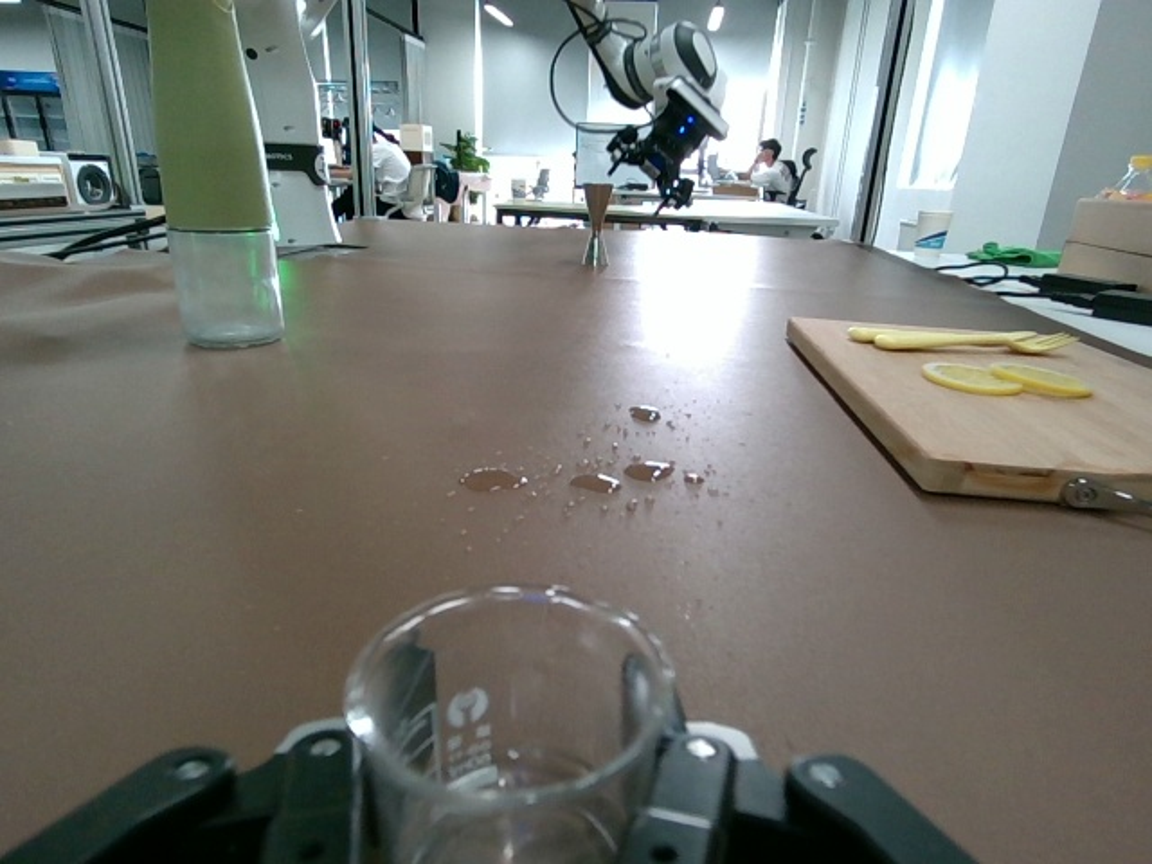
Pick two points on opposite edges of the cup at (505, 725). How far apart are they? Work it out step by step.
True size ≈ 5.1 cm
Endpoints: (348, 725), (668, 725)
Size in pixels = 668 - 348 = 320 px
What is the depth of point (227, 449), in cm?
33.6
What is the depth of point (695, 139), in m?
1.041
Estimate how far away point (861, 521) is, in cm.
29.3
